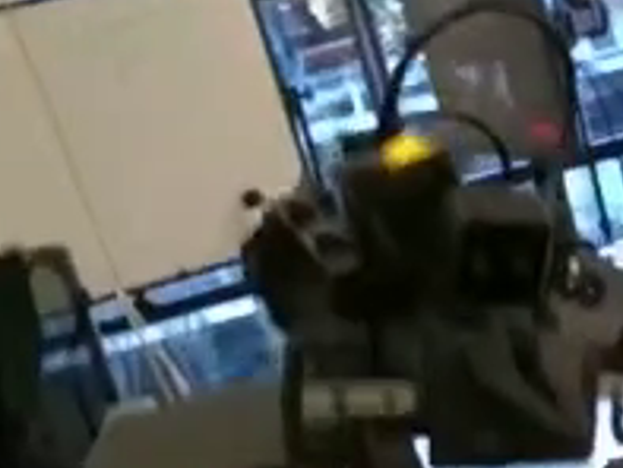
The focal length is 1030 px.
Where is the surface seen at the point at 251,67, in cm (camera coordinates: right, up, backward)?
(-15.4, 49.1, -326.3)

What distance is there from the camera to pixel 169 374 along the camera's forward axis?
334.8cm

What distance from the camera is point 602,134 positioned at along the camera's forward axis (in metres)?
3.80

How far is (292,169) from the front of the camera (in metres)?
3.31

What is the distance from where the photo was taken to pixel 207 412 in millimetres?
1538

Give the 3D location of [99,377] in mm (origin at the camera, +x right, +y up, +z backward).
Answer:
(-462, -333, -2517)

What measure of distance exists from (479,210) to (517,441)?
4.17 inches

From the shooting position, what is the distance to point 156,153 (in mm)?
3281

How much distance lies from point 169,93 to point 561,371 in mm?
2936

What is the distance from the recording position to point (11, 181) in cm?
328.1

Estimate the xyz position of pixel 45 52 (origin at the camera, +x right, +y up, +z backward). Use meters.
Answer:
(-0.716, 0.507, -3.252)

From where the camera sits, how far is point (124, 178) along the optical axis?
3.29 meters

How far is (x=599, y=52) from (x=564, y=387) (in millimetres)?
3553

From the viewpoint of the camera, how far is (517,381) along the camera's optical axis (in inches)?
15.59

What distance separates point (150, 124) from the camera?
3270 millimetres
